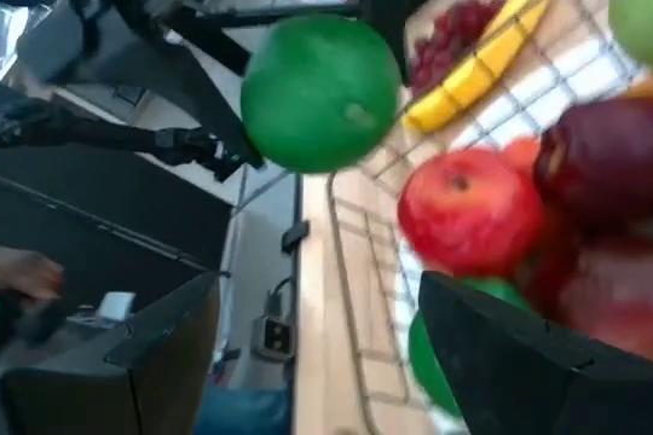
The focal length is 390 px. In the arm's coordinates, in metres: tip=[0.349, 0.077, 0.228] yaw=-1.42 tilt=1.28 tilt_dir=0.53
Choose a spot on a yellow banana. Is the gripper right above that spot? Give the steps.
Yellow banana: at (468, 82)
Where the gripper would land: (626, 428)
Offset right in the picture ~ 0.031 m (measured parallel to the ground, though from here the point appears left of the landing spot)
Offset up in the picture ~ 0.294 m
Picture right, in the arm's axes = (cos(yaw), sin(yaw)) = (cos(-1.42), sin(-1.42)) = (0.150, -0.989)
Picture up, in the arm's axes = (-sin(yaw), cos(yaw)) = (0.989, 0.150)
Move = offset right * picture right + offset up * picture up = 0.031 * (0.150, -0.989) + 0.294 * (0.989, 0.150) = (0.295, 0.013) m
Goal = tip + move = (0.349, 0.077) + (0.295, 0.013) = (0.644, 0.090) m
Length of the move = sqrt(0.295**2 + 0.013**2) = 0.295 m
Lined up (within 0.02 m)? 0.295 >= 0.02, so no
